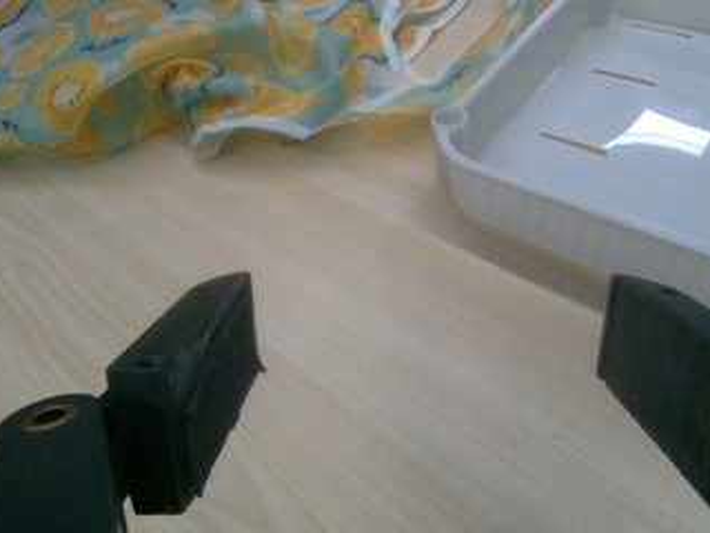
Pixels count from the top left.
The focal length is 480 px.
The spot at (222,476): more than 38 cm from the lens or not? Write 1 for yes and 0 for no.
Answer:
0
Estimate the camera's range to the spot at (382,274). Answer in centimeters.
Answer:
21.3 cm
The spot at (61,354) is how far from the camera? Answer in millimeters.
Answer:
224 mm
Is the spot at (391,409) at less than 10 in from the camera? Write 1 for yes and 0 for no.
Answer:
1
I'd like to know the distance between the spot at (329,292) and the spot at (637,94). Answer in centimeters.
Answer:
19.7 cm
